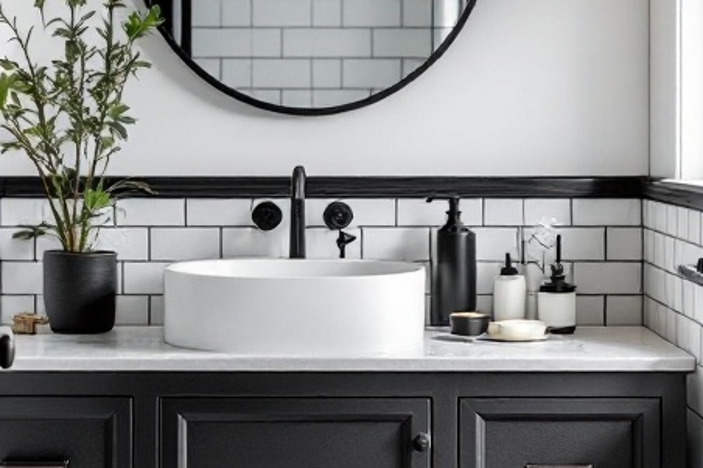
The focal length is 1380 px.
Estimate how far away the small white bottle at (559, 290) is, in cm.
285.4
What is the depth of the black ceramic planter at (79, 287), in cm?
277.7
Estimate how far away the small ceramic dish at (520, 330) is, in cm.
270.5
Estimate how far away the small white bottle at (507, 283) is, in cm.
287.3
